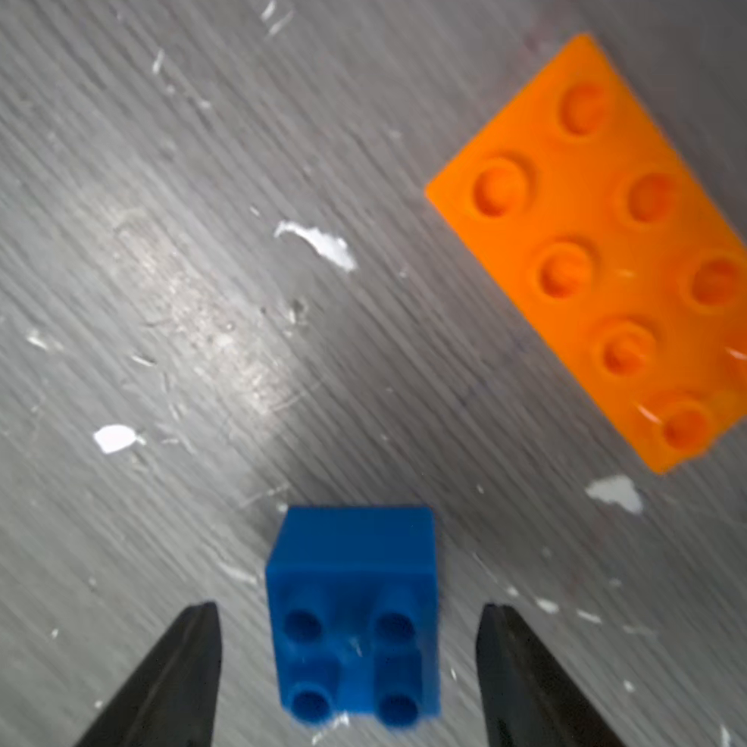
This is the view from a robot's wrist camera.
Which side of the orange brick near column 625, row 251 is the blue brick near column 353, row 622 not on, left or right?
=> Right
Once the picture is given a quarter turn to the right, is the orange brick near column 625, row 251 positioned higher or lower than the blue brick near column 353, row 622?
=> Lower
